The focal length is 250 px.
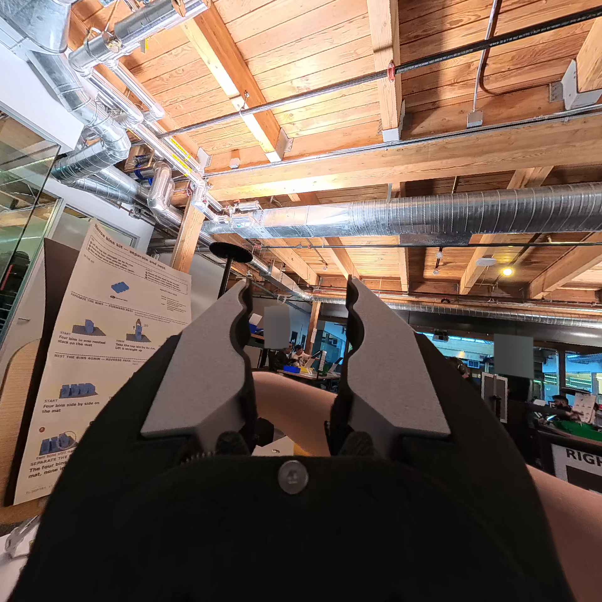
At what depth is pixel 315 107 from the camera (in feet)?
8.121

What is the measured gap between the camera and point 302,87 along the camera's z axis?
231.4 centimetres

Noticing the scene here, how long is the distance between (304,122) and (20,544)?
3.225 meters

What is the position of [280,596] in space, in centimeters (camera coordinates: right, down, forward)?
(-0.3, 4.4, 3.7)

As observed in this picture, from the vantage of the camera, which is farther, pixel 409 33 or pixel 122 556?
pixel 409 33

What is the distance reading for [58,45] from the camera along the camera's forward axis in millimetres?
1740

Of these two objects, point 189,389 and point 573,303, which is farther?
point 573,303

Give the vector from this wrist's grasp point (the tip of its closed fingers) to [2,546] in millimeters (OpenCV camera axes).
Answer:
(-470, 400, 245)

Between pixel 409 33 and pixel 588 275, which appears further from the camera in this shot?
pixel 588 275

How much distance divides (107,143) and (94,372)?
2778mm

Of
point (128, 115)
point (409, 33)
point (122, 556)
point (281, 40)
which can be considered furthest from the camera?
point (128, 115)

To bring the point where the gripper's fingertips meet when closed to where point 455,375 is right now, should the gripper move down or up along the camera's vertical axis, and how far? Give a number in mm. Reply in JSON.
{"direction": "down", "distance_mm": 37}

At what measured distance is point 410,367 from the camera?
0.078 meters

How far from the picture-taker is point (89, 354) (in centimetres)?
42.4

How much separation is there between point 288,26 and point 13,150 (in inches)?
109.48

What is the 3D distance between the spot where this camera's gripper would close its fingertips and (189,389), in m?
0.095

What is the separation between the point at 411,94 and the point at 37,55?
2.844m

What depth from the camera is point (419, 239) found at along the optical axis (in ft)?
9.371

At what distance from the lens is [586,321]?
4.773 m

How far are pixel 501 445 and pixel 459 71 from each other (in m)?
2.897

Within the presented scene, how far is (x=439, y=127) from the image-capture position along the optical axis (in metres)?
2.212

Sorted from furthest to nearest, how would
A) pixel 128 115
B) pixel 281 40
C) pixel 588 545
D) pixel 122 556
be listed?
pixel 128 115 > pixel 281 40 > pixel 588 545 > pixel 122 556

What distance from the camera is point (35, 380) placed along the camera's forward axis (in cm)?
35.7

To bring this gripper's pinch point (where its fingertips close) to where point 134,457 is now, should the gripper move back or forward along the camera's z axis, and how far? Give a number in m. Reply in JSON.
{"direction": "back", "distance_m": 0.096}

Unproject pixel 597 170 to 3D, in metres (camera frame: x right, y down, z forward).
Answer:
(2.967, -1.308, 2.531)

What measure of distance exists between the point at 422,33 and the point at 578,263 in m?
4.074

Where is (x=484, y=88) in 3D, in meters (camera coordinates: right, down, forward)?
(1.495, -1.732, 2.056)
